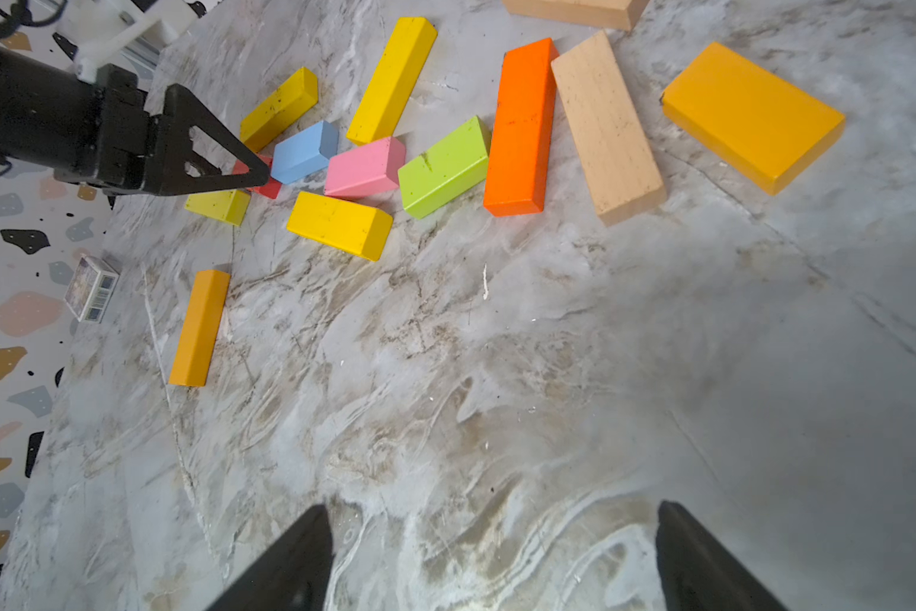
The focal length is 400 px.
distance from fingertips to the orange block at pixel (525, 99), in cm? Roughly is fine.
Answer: About 19 cm
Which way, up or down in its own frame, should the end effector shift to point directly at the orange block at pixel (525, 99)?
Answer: Up
